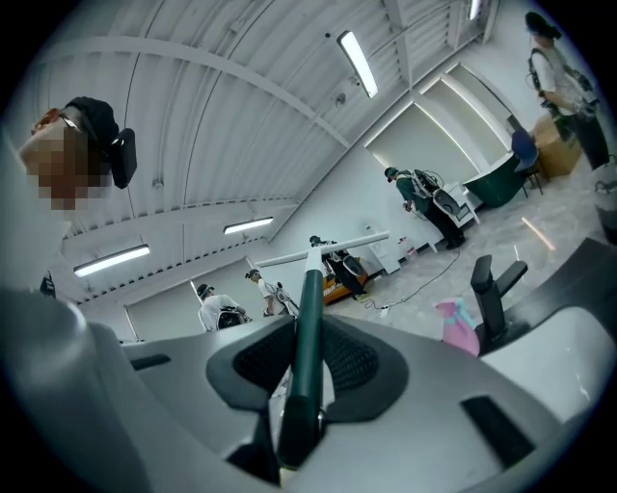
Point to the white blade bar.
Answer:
(327, 248)

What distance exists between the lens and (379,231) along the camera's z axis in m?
2.865

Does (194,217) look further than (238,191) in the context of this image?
No

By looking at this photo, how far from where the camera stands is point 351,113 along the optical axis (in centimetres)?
198.6

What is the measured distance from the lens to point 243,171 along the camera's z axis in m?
1.908

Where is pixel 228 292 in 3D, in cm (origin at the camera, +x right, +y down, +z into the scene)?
(-209.7, 128.3, 342.9)

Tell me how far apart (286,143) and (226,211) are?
143.9cm

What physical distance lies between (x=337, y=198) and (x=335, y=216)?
1.336ft

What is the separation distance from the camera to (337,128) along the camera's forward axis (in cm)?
221.0

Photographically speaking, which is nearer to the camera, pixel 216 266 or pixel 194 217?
pixel 194 217

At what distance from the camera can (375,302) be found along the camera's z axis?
2133mm

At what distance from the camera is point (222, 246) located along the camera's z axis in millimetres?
3474

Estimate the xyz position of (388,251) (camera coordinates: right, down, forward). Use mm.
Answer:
(1641, 170, 2752)

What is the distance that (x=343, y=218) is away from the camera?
326.2 centimetres

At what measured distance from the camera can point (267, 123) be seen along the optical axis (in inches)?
57.17

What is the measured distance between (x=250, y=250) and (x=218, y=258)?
39.04 inches

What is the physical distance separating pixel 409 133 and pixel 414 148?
0.344 meters

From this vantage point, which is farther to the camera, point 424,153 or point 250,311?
point 250,311

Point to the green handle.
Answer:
[306,333]
